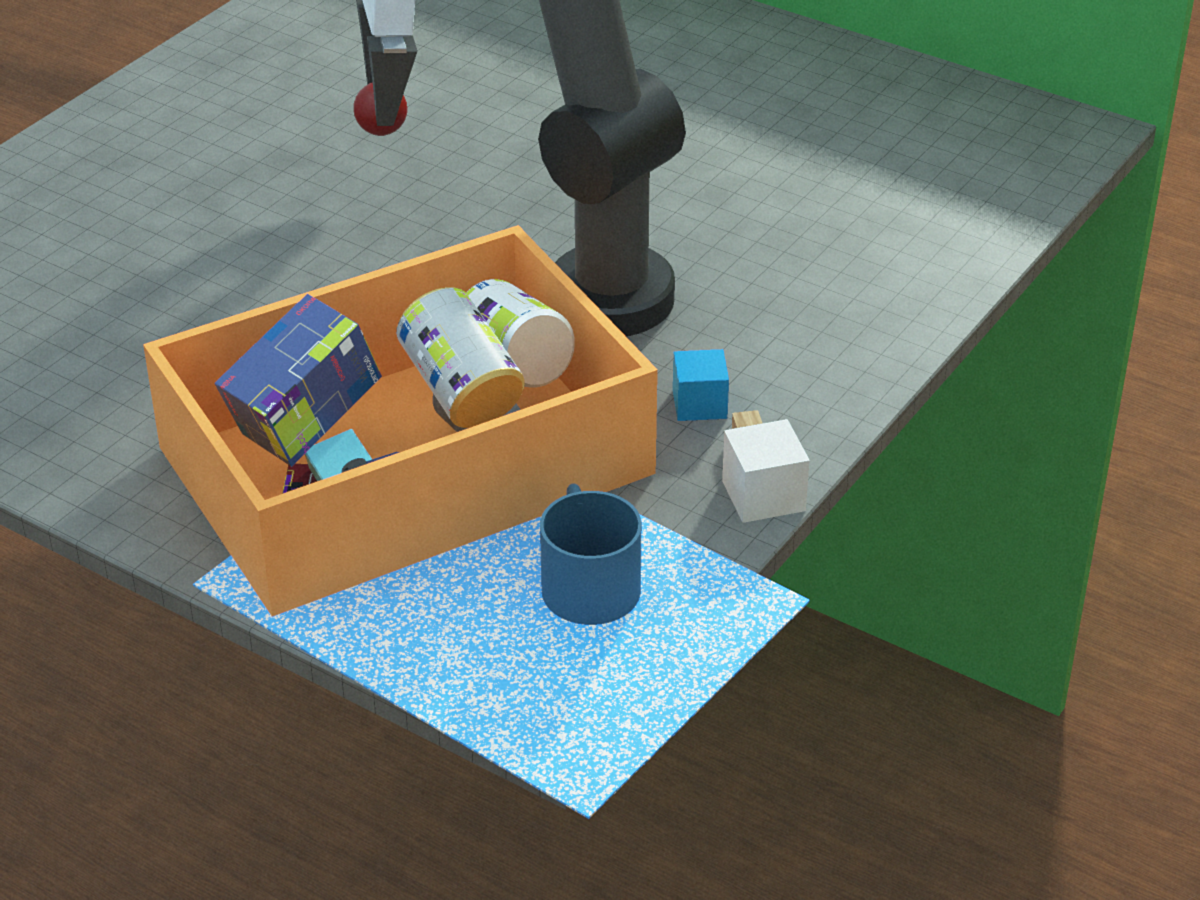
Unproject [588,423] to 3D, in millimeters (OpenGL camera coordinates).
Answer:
(-10, 23, -2026)

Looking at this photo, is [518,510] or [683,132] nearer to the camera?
[518,510]

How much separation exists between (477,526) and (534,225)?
0.50m

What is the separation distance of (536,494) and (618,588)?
0.490ft

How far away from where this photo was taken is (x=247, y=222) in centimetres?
242.7

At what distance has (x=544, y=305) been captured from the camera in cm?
209.3

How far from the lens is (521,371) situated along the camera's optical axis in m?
2.08

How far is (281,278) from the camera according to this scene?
7.707ft

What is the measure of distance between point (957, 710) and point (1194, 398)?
831 millimetres

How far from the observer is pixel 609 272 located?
2.25 meters

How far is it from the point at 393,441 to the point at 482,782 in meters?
1.04

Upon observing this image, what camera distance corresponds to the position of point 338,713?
3175 millimetres

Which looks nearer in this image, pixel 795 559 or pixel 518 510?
pixel 518 510

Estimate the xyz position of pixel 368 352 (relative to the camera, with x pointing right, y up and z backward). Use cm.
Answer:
(-20.6, 8.7, -204.8)

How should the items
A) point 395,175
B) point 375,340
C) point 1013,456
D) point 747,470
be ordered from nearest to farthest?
point 747,470 → point 375,340 → point 395,175 → point 1013,456

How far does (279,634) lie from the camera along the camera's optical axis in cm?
194.8

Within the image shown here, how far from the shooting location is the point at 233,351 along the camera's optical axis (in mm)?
2105
